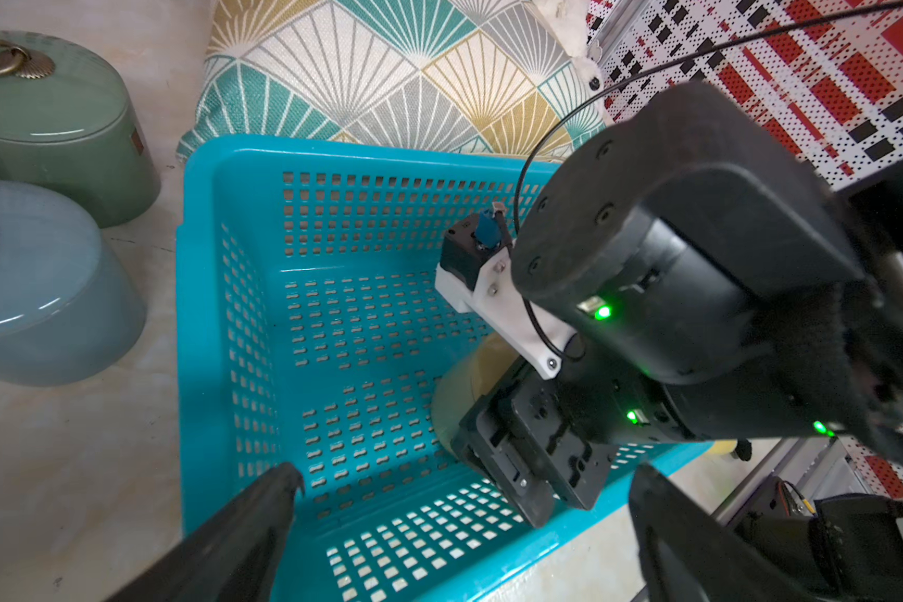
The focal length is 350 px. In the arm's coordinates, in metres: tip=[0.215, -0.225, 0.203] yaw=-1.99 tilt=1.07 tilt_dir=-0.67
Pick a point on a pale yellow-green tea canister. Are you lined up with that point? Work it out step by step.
Pale yellow-green tea canister: at (464, 379)
Where the gripper would land if lowered straight down: (343, 501)
Offset right in the picture ≈ 0.063 m
Offset up in the picture ≈ 0.070 m
Picture right, in the arm's axes = (cos(yaw), sin(yaw)) = (cos(-1.99), sin(-1.99)) = (-0.407, -0.913)
Picture up, in the arm's axes = (-sin(yaw), cos(yaw)) = (0.913, -0.407)
Move = offset right * picture right + offset up * picture up = 0.063 * (-0.407, -0.913) + 0.070 * (0.913, -0.407) = (0.038, -0.086) m
Target = tip + move = (0.215, -0.225) + (0.038, -0.086) = (0.253, -0.311) m
Distance to move = sqrt(0.038^2 + (-0.086)^2) = 0.094 m
Lined up (within 0.02 m)? 0.094 >= 0.02, so no
